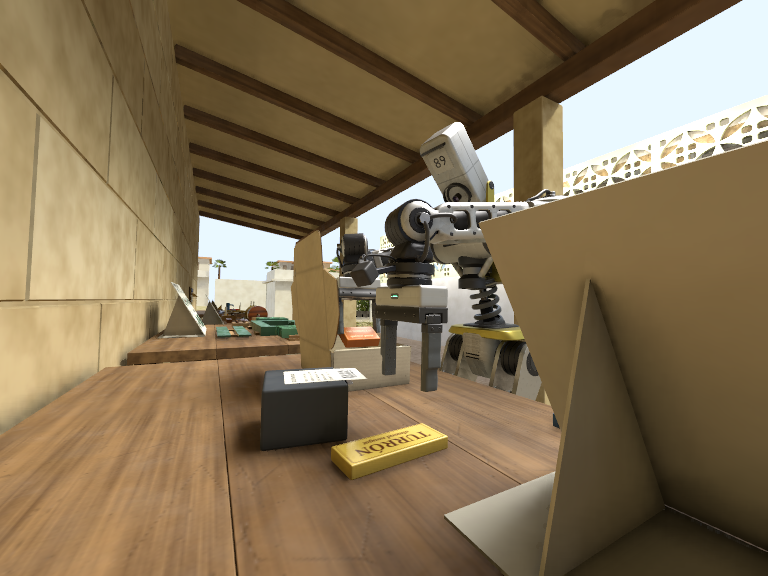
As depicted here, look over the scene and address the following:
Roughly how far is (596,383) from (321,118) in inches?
110.74

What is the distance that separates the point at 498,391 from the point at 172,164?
2.486m

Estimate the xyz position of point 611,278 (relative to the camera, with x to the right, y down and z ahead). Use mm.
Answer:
(166, -7, 231)

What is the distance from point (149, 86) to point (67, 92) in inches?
37.61

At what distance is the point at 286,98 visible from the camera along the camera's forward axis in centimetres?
243.2

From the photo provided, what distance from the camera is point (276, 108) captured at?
2.638 meters

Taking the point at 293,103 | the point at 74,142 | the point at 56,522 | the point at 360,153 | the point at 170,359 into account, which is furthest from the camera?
the point at 360,153

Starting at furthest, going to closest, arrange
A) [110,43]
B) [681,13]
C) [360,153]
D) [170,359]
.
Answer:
[360,153] > [681,13] > [170,359] > [110,43]

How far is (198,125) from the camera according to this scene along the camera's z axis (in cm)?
306.5

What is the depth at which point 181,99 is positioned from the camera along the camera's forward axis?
2538mm

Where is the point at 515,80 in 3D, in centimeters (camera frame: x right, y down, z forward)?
(83.9, -132.3, 201.9)

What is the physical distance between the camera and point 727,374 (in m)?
0.203

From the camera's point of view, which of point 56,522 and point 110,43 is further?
point 110,43

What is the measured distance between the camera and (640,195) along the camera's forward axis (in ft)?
0.635

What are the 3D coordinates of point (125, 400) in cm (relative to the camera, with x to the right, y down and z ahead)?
(-47.1, 20.5, 57.7)

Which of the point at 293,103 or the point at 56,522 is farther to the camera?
the point at 293,103

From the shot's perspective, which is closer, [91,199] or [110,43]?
[91,199]

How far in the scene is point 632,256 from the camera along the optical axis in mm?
213

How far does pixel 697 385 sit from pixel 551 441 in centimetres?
25.3

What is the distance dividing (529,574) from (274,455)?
28.4cm

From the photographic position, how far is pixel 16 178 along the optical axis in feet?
1.572

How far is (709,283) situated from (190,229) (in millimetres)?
4683

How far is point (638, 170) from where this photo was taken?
13.340ft
